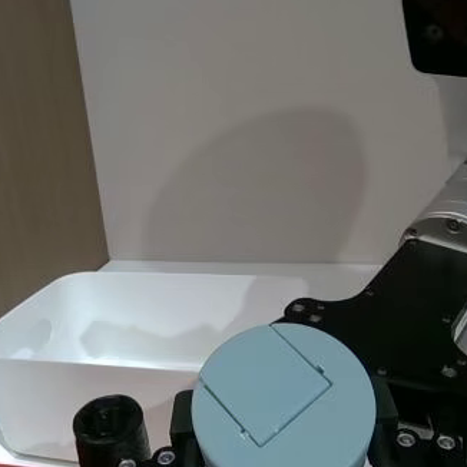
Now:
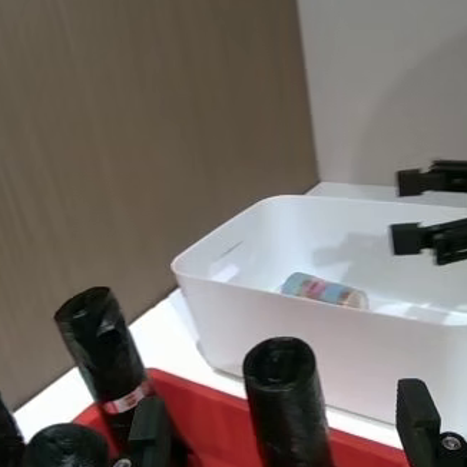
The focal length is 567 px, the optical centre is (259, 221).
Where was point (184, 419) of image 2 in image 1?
out of view
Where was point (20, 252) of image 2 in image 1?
out of view
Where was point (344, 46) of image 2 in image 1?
[130, 131]
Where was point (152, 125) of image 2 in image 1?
out of view
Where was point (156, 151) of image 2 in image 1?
out of view
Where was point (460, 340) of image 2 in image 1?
hidden
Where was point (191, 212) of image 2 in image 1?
out of view
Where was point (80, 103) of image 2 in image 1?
out of view
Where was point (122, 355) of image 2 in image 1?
out of view
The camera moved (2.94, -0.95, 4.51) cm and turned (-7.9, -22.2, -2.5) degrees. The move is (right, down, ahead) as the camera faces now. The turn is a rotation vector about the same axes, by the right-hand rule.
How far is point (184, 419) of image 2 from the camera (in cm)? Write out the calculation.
Same point in image 1: out of view, so can't triangulate
Estimated depth ≈ 44.1 cm
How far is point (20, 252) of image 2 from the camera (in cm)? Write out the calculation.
Same point in image 1: out of view, so can't triangulate
Estimated depth ≈ 54.2 cm
